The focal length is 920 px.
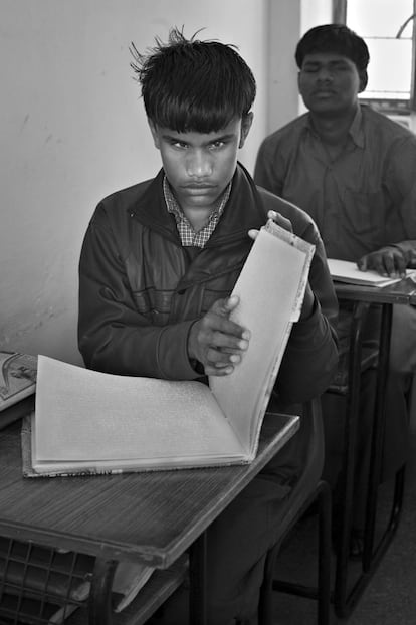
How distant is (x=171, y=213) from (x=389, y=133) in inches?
56.4

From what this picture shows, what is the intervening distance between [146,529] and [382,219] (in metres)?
2.05

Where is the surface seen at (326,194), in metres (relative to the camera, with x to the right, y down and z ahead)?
(0.38, -0.38, 2.98)

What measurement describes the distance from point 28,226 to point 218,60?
2.88 ft

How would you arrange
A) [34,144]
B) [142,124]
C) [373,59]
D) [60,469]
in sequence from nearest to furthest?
1. [60,469]
2. [34,144]
3. [142,124]
4. [373,59]

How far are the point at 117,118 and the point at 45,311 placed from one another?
0.65 meters

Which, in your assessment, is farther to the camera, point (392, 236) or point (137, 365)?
point (392, 236)

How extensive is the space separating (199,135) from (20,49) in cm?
85

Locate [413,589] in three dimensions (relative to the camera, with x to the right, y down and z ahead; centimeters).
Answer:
(53, 72, 240)

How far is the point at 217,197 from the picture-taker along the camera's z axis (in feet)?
5.42

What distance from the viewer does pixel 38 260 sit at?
2342mm

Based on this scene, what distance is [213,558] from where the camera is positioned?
1482 millimetres

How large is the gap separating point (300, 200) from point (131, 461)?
1.92 metres

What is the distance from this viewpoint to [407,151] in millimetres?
2869

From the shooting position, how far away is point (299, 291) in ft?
4.06

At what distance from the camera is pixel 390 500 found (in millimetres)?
2916

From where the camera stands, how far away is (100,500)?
1.16 m

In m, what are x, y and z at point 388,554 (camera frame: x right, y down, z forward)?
(0.50, 0.68, 2.58)

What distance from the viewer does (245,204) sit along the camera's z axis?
166cm

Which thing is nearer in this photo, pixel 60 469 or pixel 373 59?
pixel 60 469

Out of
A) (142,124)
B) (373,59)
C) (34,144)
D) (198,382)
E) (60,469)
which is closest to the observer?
(60,469)

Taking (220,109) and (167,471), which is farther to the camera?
(220,109)

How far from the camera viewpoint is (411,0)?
3924 mm
